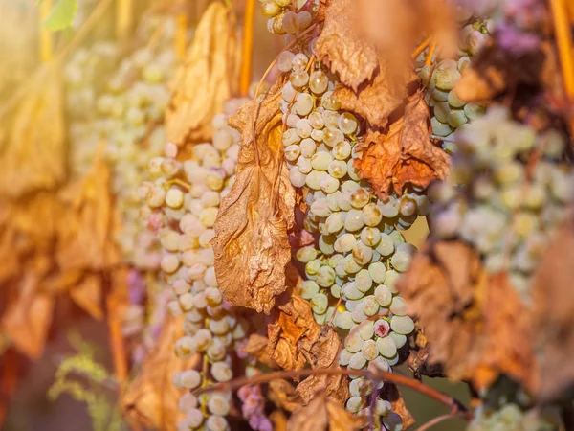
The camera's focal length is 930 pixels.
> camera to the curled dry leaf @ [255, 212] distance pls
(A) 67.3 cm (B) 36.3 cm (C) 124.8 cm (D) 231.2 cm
A
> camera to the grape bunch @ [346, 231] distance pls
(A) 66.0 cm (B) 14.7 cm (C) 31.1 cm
A
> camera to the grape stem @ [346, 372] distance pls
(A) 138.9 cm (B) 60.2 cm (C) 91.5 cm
B
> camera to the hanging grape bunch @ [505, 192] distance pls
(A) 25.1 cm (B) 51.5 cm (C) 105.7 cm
B
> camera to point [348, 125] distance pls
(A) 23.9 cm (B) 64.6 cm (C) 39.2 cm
B
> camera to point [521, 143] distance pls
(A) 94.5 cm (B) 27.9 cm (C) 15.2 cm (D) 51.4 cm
D
